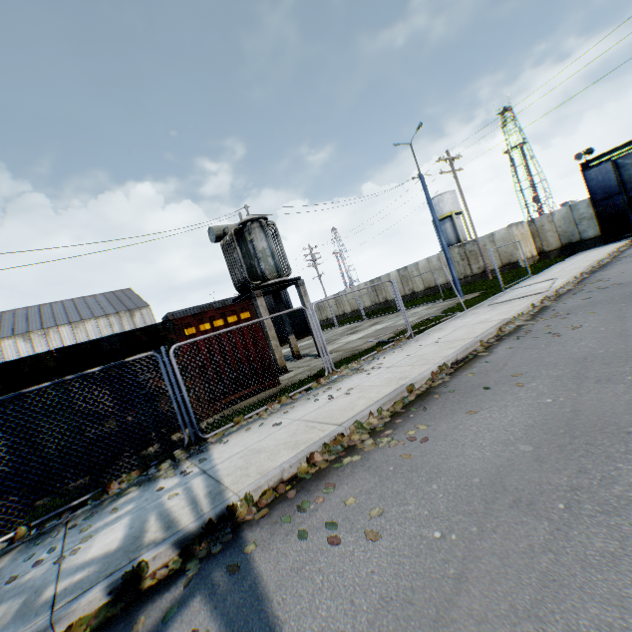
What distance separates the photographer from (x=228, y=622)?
8.09 feet

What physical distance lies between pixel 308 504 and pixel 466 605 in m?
1.97

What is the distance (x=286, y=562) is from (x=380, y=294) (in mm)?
34126

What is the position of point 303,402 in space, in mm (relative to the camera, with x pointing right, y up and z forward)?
(-294, -2016, 7424)

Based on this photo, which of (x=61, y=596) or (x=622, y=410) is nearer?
(x=61, y=596)

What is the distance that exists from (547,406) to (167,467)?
241 inches

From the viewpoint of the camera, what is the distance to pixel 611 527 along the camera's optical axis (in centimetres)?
219

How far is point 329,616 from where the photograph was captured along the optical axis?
2.24 metres

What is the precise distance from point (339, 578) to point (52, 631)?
2.67 metres

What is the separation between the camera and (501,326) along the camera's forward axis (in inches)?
342

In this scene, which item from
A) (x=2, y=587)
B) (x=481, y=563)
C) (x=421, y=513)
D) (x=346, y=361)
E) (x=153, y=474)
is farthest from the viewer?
(x=346, y=361)

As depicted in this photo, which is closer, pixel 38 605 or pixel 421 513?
pixel 421 513

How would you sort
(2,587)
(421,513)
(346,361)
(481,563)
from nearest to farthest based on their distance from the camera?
(481,563), (421,513), (2,587), (346,361)

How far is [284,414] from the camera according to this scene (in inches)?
274

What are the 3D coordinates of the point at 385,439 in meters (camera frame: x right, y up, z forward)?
(1.01, -1.80, 4.64)

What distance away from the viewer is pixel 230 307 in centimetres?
1009

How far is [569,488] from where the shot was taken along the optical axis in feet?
8.67

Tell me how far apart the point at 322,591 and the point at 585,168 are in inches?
1202

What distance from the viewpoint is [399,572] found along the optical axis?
2.40 meters

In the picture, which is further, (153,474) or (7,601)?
(153,474)

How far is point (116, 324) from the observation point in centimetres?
4620

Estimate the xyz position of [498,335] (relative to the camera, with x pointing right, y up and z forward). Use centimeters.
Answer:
(479, -52, 835)

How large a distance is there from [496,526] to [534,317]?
8191 millimetres
